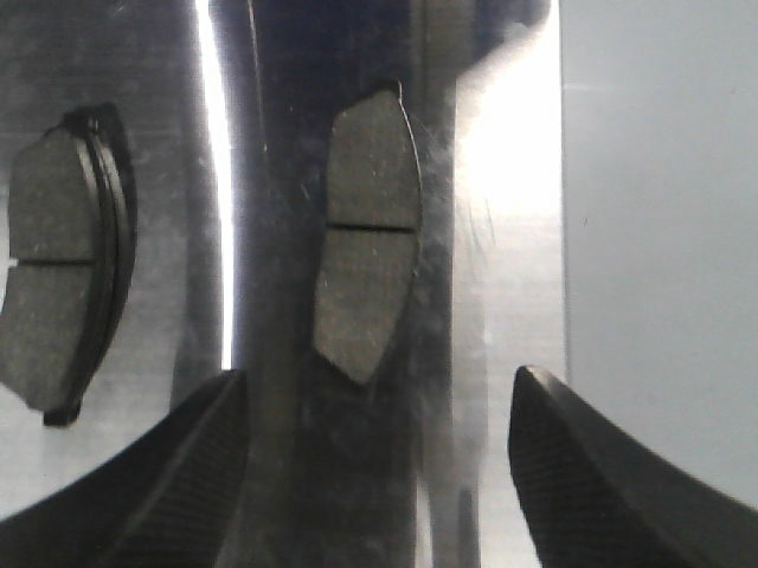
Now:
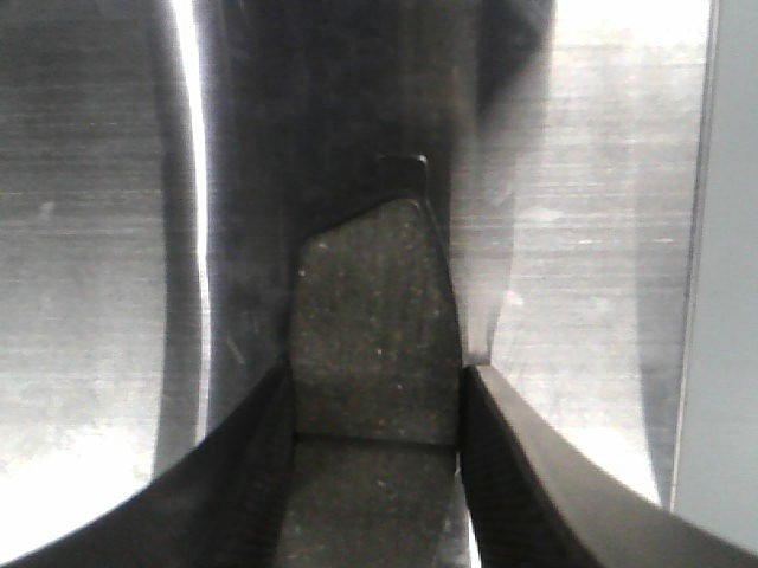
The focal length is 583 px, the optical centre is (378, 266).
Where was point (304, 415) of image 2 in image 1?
[334, 210]
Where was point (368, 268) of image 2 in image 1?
[371, 129]
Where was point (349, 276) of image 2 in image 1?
[361, 134]
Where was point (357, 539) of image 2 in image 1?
[362, 282]
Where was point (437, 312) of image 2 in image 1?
[409, 153]
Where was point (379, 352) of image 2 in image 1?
[376, 173]
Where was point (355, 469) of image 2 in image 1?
[362, 241]
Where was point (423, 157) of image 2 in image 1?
[402, 78]
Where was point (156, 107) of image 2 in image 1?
[261, 56]
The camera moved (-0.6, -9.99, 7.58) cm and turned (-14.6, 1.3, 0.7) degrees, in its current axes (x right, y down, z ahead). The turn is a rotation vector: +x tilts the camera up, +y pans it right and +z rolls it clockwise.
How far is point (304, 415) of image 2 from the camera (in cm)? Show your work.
In image 1: (334, 210)
Lens distortion: small
With the camera's turn undone = (334, 210) rotated by (14.6, -1.3, -0.7) degrees = (316, 53)
Shift in y = 53 − 415 = -362 px
Pixels from centre = 53 − 266 = -213 px
Depth = (focal length × move down − pixels from centre × move ahead) / shift = (583 × (-9.99) − (-213) × 7.58) / (-362) = (-5824.17 − (-1614.54)) / (-362) = -4209.63 / (-362) = 11.6 cm
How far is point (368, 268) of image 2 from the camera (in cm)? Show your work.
In image 1: (371, 129)
Lens distortion: small
With the camera's turn undone = (371, 129) rotated by (14.6, -1.3, -0.7) degrees = (353, -42)
Shift in y = -42 − 268 = -310 px
Pixels from centre = -42 − 266 = -308 px
Depth = (focal length × move down − pixels from centre × move ahead) / shift = (583 × (-9.99) − (-308) × 7.58) / (-310) = (-5824.17 − (-2334.64)) / (-310) = -3489.53 / (-310) = 11.3 cm
